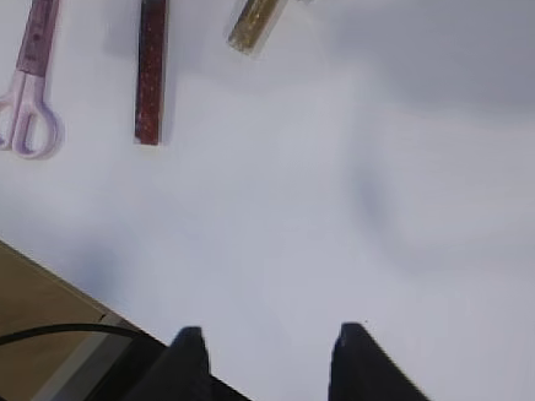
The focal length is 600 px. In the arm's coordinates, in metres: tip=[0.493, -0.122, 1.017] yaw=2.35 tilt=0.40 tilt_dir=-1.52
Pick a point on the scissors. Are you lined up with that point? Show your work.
Scissors: at (30, 68)
Spot straight below the gripper: (379, 196)
Offset right in the picture ≈ -0.224 m
Offset up in the picture ≈ 0.074 m
Picture right, in the arm's axes = (cos(yaw), sin(yaw)) = (cos(2.35), sin(2.35)) = (-0.703, 0.711)
Picture up, in the arm's axes = (-sin(yaw), cos(yaw)) = (-0.711, -0.703)
Move = offset right × picture right + offset up × picture up = -0.224 × (-0.703, 0.711) + 0.074 × (-0.711, -0.703) = (0.105, -0.211) m
Goal = tip + move = (0.493, -0.122) + (0.105, -0.211) = (0.598, -0.333) m
Distance to move = √(0.105² + (-0.211)²) = 0.236 m
Lined up (within 0.02 m)? 0.236 ≥ 0.02, so no
